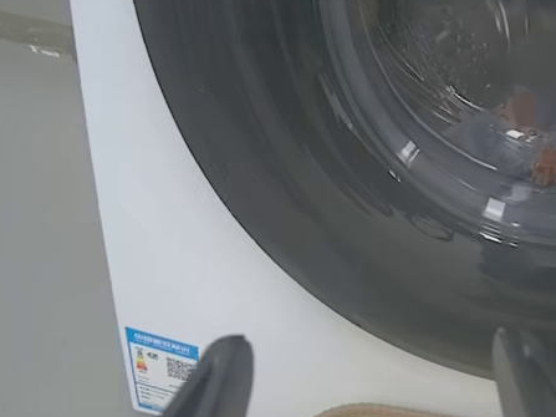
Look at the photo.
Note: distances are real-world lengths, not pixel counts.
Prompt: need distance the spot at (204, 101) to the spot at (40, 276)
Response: approx. 504 mm

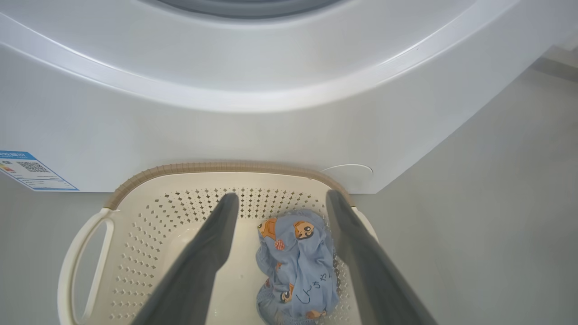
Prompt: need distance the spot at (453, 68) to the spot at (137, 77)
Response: approx. 290 mm

